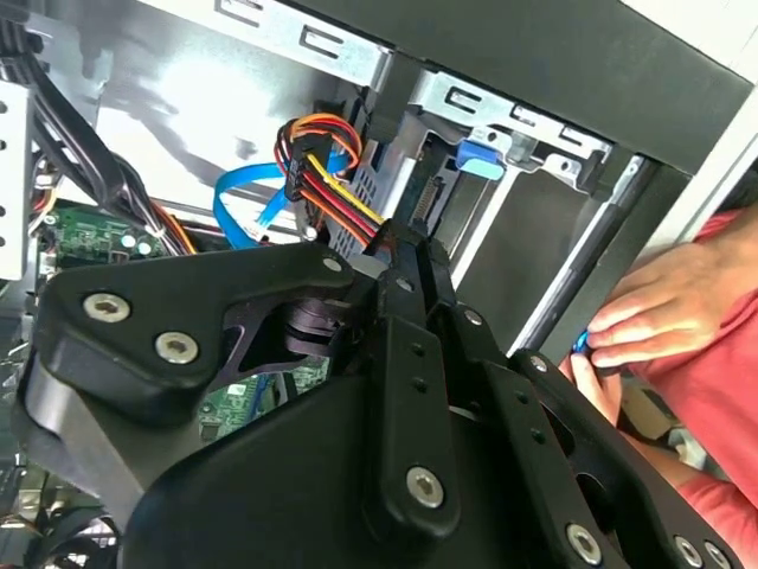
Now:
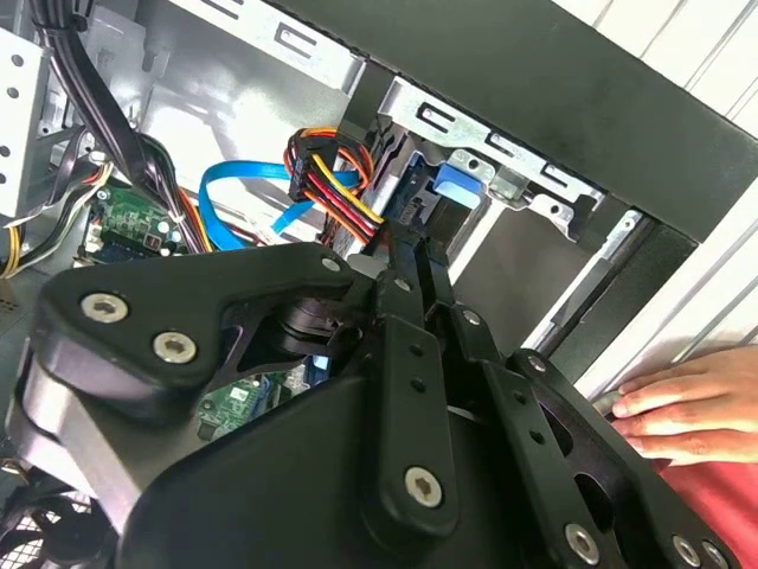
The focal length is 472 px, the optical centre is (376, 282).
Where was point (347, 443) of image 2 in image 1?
on the gripper
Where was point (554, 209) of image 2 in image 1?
[564, 165]
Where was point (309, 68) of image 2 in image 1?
[338, 68]
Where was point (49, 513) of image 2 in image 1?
[71, 555]
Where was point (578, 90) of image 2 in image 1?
[594, 55]
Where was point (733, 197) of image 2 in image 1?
[720, 130]
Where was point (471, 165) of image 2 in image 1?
[490, 138]
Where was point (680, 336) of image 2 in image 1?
hidden
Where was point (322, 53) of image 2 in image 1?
[349, 51]
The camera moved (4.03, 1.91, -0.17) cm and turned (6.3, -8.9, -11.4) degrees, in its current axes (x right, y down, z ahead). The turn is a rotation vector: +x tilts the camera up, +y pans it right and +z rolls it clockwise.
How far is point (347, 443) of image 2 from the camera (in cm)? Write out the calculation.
Match in image 1: it moves with the camera, so can't triangulate
Depth: about 7.3 cm
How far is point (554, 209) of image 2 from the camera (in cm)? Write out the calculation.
Match in image 1: (564, 165)
Lens distortion: small
Corrected for the turn = (564, 165) rotated by (-6.3, 8.9, 11.4) degrees = (667, 261)
Shift in x = 667 - 554 = 113 px
Pixels from centre = 667 - 376 = 291 px
Depth = (focal length * move right - pixels from centre * move ahead) / shift = (472 * 4.03 - 291 * (-0.17)) / 113 = (1902.16 - (-49.47)) / 113 = 1951.63 / 113 = 17.3 cm
